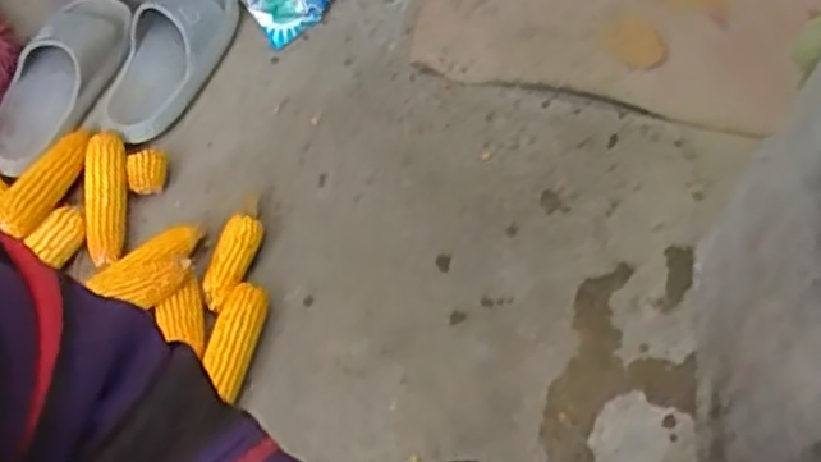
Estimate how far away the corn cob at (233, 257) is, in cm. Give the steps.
Opposite edges: (254, 215), (209, 309)
Actual size ≈ 12.3 cm
Apparent size = sqrt((254 - 209)^2 + (309 - 215)^2) = 104 px
Focal length ≈ 940 px
Distance = focal length * actual size / apparent size = 940 * 12.3 / 104 = 111.2 cm
